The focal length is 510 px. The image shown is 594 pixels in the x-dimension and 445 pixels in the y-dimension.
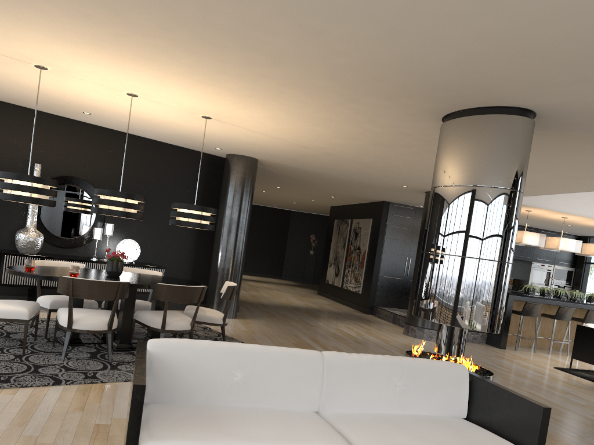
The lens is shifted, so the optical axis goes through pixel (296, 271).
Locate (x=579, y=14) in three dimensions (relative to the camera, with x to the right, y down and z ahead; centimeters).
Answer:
(143, -130, 258)

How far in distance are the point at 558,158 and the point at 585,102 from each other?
1963 millimetres

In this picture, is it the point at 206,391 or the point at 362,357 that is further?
the point at 362,357

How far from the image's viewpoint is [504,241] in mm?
4180

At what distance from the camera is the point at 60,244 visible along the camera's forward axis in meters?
7.46

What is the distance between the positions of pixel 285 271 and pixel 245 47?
16.5 m

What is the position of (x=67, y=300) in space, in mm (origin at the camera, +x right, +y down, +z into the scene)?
(-2515, 317, 5614)

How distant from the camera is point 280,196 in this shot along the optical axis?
14716mm

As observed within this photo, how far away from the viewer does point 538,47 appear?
3.01 m

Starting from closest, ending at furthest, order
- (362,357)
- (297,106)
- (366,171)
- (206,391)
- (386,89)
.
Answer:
(206,391)
(362,357)
(386,89)
(297,106)
(366,171)

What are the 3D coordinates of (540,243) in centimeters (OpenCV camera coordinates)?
(479, -56, 1006)

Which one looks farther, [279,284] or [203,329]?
[279,284]

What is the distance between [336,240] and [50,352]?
1052 cm

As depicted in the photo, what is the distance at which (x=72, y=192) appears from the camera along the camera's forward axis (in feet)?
24.6

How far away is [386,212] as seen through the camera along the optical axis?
39.9 feet

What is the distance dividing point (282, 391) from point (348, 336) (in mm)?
5911

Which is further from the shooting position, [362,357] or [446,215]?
[446,215]

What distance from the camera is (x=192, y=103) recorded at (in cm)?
550

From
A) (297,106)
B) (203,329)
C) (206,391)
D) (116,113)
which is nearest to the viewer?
(206,391)

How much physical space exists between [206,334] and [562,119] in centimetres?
484

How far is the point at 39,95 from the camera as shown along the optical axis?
620 cm

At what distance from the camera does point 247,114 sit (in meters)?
5.64

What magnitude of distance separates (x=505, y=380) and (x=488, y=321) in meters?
3.03
